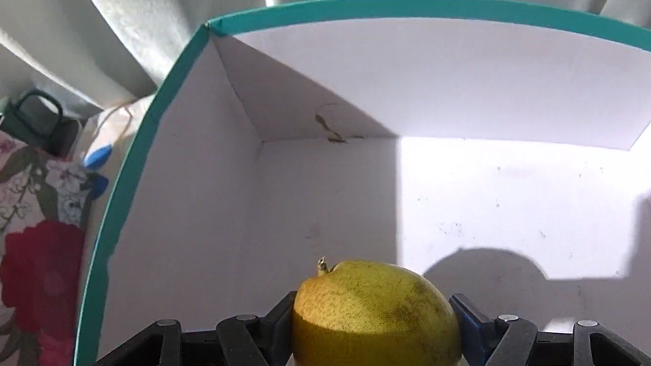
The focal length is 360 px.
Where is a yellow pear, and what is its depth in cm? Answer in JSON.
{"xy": [375, 331], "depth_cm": 10.3}
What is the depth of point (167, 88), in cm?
13.9
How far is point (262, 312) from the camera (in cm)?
19.9
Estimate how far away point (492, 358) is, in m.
0.08
